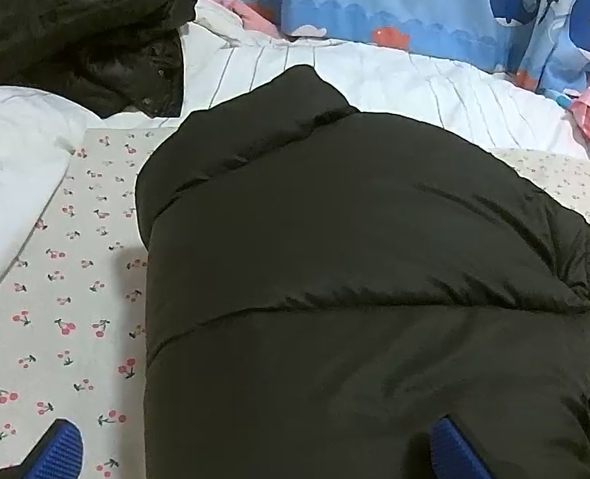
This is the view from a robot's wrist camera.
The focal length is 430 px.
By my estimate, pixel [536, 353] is 14.9 centimetres from the camera.
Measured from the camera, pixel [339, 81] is 76.9 centimetres away.
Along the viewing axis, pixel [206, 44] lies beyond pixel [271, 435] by 63.6 centimetres.
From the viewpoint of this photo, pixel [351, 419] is 11.8 centimetres away.
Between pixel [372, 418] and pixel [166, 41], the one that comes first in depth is pixel [372, 418].
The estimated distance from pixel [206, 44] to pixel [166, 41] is 11.5 centimetres.
